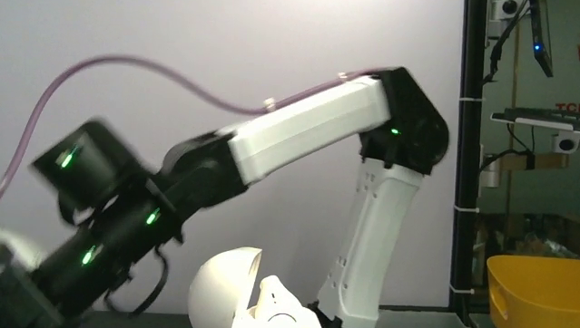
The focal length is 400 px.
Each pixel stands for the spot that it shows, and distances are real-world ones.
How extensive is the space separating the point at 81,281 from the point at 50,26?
0.64m

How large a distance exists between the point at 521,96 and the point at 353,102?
2.49m

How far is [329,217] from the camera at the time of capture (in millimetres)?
784

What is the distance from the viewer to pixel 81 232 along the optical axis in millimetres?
327

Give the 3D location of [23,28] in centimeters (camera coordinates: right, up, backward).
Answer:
(-52.5, 26.7, -74.4)

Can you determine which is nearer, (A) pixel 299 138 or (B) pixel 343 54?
(A) pixel 299 138

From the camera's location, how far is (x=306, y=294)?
2.633 feet

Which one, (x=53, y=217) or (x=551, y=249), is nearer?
(x=53, y=217)

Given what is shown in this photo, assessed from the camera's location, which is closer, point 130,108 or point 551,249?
point 130,108

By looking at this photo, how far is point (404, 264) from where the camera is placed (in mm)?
794

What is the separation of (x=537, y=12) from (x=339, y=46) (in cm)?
32.1

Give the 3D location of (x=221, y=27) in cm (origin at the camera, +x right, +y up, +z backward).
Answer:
(-13.1, 26.1, -74.0)

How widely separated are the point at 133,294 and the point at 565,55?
8.862 feet

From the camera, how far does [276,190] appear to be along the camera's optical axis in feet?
2.55

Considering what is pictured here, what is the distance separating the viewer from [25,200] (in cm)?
78.8

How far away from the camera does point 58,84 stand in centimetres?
75.3

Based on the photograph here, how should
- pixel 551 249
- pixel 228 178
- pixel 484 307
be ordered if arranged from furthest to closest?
pixel 551 249, pixel 484 307, pixel 228 178

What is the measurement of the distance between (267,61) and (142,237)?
0.49 metres

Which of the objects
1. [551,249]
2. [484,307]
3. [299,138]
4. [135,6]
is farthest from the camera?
[551,249]

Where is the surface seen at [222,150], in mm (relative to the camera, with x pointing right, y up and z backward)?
(-61, 12, -355)

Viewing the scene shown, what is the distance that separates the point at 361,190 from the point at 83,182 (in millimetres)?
299

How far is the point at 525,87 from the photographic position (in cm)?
244.6

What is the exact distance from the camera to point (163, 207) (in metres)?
0.34
